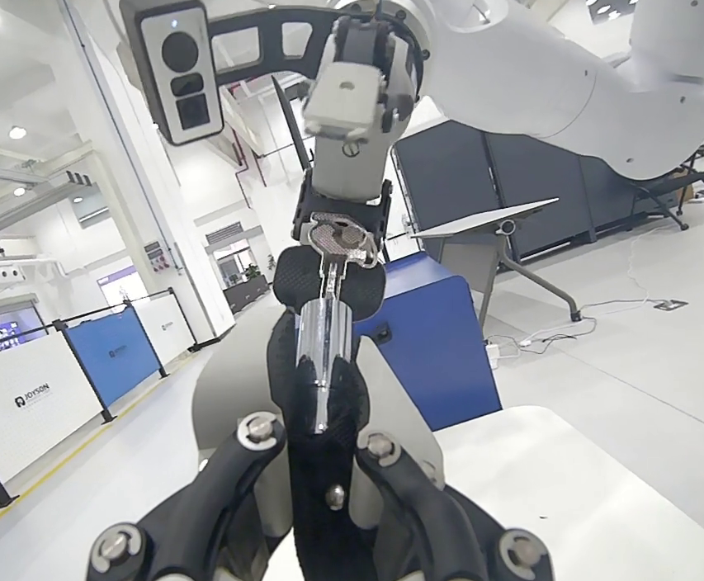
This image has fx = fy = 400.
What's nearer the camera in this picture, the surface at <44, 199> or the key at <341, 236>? key at <341, 236>
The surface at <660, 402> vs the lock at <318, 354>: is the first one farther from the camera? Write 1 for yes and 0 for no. 1
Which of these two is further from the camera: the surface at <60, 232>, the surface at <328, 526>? surface at <60, 232>
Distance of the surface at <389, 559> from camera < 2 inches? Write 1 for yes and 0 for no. 0
